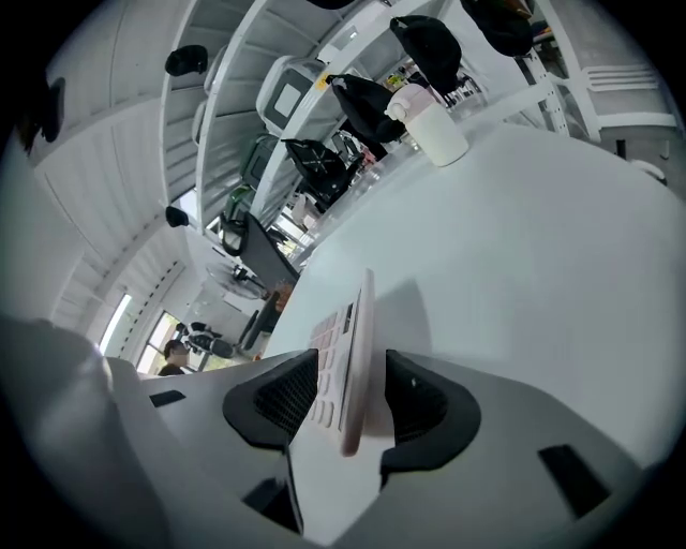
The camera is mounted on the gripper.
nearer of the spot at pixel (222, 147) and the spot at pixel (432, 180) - The spot at pixel (432, 180).
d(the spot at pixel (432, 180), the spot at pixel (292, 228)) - 340.3 cm.
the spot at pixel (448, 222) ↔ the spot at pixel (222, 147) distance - 116.5 cm.
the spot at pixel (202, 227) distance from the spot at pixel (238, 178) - 50.0 cm.
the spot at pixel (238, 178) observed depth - 108.3 cm.
